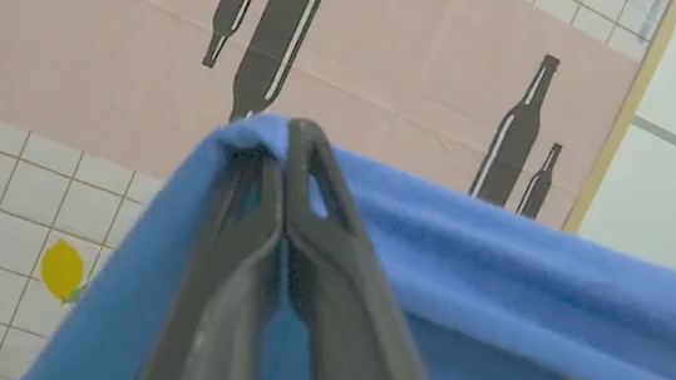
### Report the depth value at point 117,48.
56.5 cm from the camera.

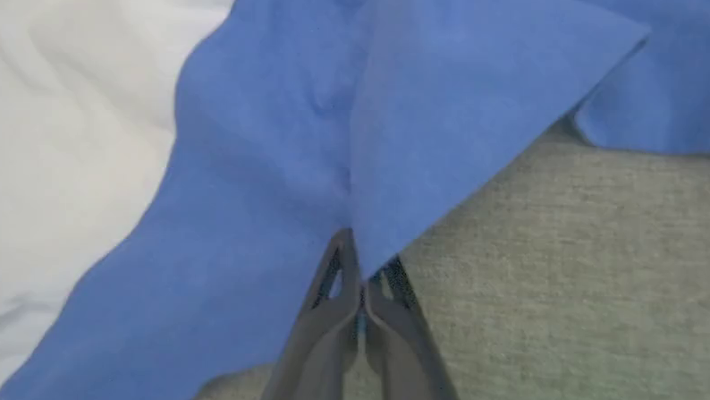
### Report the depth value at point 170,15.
15.5 cm from the camera.

